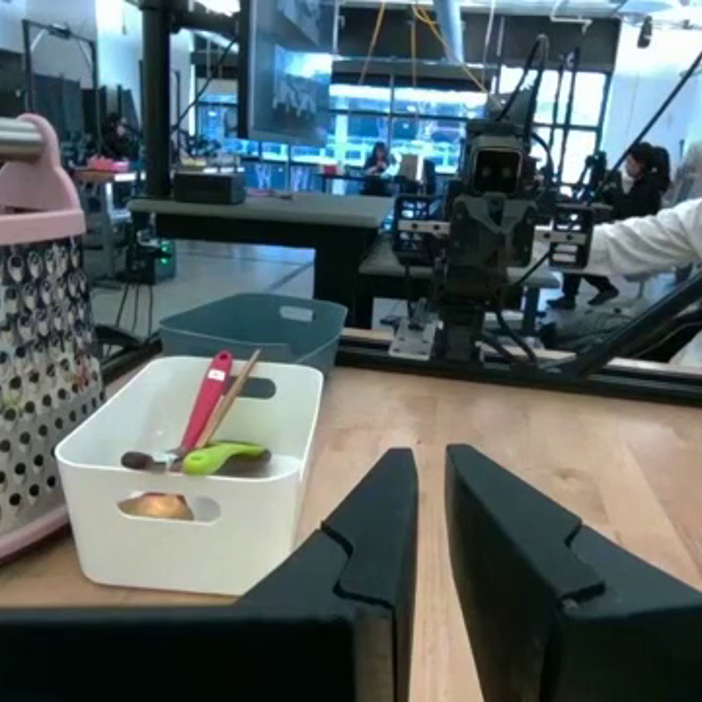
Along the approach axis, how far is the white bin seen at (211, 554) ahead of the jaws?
Roughly 19.9 cm.
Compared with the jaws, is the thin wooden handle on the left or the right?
I'm going with left.
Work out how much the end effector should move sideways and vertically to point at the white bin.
Translate 9.8 cm to the left and 16.9 cm down.
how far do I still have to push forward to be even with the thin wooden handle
35.6 cm or so.
